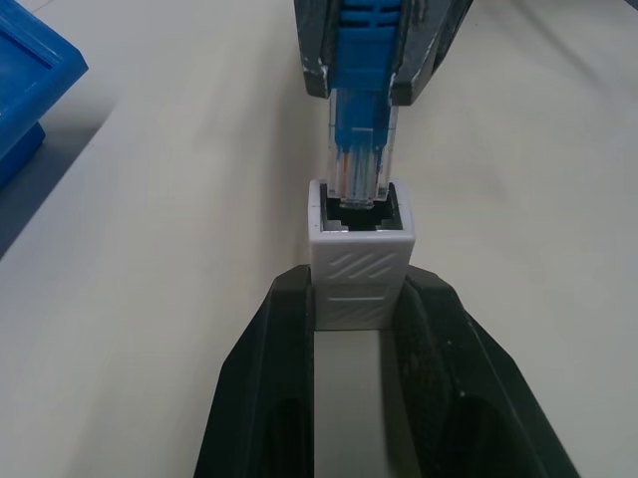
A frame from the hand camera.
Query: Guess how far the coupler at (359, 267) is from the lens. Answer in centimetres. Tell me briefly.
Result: Somewhere near 7.9 cm.
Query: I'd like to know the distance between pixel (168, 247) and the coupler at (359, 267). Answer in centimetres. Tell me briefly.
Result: The distance is about 6.7 cm.
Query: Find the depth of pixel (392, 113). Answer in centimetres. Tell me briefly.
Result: 7.0 cm.
